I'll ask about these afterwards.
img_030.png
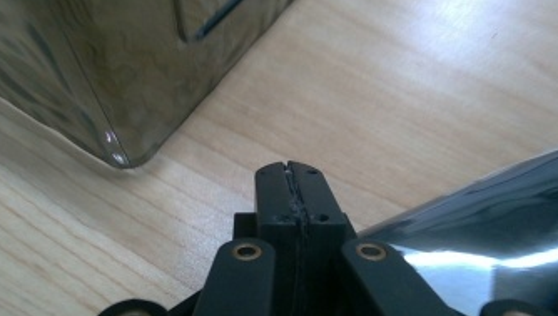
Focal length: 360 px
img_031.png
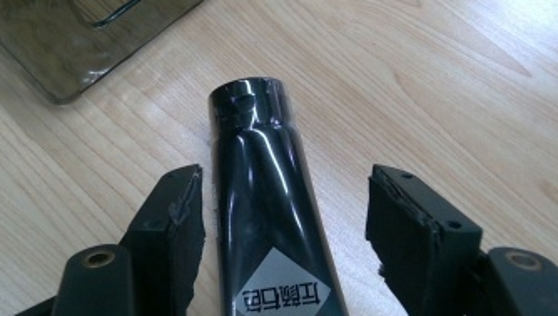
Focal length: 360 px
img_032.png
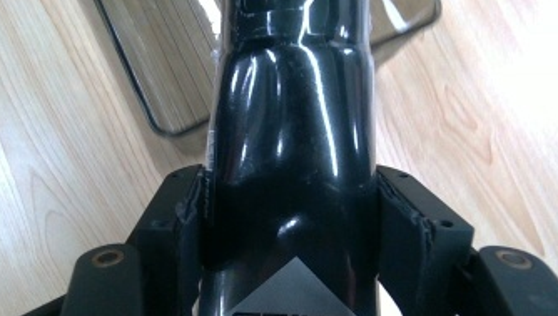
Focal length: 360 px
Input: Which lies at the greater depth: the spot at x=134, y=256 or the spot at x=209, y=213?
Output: The spot at x=209, y=213
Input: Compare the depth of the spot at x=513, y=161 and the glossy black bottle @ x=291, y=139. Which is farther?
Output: The spot at x=513, y=161
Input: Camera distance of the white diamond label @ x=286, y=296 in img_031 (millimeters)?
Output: 141 millimetres
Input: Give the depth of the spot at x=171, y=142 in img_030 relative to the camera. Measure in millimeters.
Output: 134 millimetres
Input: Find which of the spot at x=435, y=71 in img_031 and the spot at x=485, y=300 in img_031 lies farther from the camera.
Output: The spot at x=435, y=71 in img_031
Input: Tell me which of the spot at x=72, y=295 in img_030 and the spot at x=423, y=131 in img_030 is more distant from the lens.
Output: The spot at x=423, y=131 in img_030
